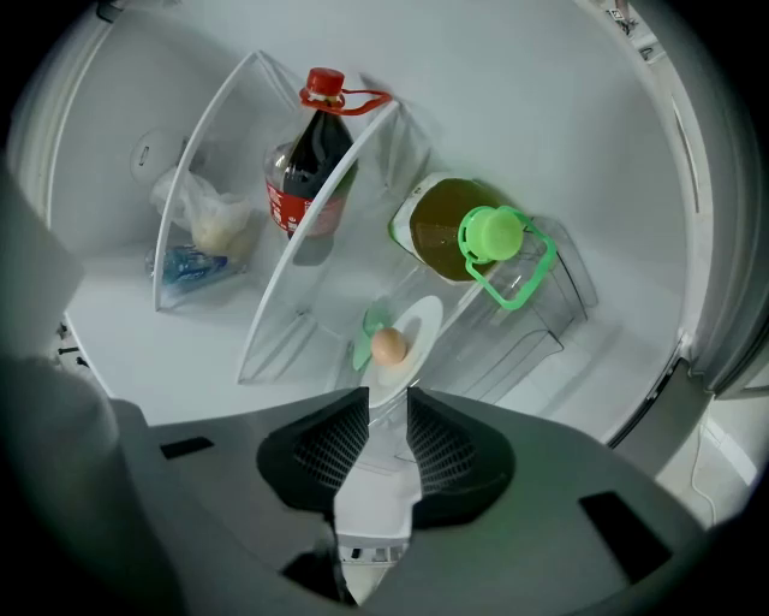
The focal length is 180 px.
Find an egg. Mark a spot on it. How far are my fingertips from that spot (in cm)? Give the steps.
Where the fingertips would meet: at (373, 388), depth ≈ 10.7 cm
Egg: at (388, 343), depth ≈ 19.4 cm
Ahead = object depth - fingertip depth = 19.4 - 10.7 = 8.7 cm
Right of the fingertips ≈ 1.2 cm
Down from the fingertips ≈ -0.8 cm
Distance = sqrt(ahead^2 + right^2 + down^2) = sqrt(8.7^2 + 1.2^2 + (-0.8)^2) = 8.8 cm
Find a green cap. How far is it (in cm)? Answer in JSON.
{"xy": [495, 231], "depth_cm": 9.1}
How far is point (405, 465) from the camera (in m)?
0.237
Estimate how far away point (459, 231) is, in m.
0.113
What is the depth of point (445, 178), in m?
0.130
